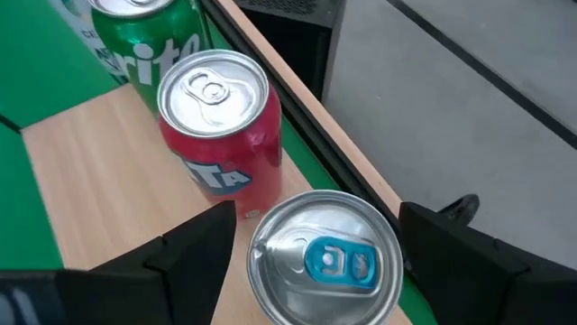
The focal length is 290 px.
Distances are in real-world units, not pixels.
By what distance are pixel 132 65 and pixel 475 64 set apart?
173.5cm

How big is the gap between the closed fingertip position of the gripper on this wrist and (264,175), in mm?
71

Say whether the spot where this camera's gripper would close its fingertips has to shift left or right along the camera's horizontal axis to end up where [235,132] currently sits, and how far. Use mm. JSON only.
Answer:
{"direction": "left", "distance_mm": 37}

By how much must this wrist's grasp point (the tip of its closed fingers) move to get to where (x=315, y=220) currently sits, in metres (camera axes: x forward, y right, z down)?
(0.005, -0.001, 0.004)

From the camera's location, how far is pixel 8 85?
1.136 ft

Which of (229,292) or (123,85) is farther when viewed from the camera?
(123,85)

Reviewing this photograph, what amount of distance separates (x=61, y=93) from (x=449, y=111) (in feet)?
4.711

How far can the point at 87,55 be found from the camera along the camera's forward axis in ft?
1.216

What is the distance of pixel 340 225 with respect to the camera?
11.4 cm

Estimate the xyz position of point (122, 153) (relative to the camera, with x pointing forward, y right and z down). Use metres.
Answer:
(0.260, -0.153, -0.008)

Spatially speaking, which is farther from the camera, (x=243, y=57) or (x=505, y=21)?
(x=505, y=21)

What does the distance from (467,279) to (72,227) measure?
0.272m

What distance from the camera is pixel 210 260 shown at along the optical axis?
0.081 meters

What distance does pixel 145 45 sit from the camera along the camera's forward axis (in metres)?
0.177

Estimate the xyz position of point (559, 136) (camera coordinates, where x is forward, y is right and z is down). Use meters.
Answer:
(1.297, 1.201, -0.118)

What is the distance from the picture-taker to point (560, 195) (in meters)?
1.167

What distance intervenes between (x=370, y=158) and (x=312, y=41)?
0.575 meters

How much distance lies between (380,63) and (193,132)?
1518 mm

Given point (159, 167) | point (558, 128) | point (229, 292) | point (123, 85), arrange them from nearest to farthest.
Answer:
point (229, 292), point (159, 167), point (123, 85), point (558, 128)

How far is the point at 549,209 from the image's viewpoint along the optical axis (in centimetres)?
113.8

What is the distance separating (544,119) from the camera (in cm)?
134.1

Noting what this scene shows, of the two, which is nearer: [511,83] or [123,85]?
[123,85]

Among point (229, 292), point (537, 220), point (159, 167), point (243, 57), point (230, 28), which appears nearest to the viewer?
point (243, 57)

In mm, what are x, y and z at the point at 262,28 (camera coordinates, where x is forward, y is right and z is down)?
(855, -87, -396)

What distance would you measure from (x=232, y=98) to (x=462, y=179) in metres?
1.288

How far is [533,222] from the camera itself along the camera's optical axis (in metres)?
1.113

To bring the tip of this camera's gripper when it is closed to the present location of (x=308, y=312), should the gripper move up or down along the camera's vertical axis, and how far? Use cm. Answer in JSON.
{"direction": "down", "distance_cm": 3.6}
